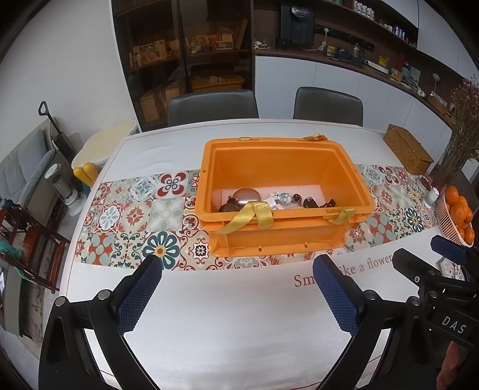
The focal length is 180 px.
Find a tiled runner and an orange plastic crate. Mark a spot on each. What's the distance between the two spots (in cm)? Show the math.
Tiled runner: at (137, 217), depth ≈ 42.4 cm
Orange plastic crate: at (233, 163), depth ≈ 38.7 cm
Difference across the image ≈ 27.8 cm
Depth difference = 42.4 − 38.7 = 3.7 cm
Total distance = √(difference across the image² + depth difference²) = √(27.8² + 3.7²) = 28.0 cm
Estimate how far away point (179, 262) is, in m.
0.35
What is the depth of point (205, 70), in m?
1.18
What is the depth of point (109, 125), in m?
1.34
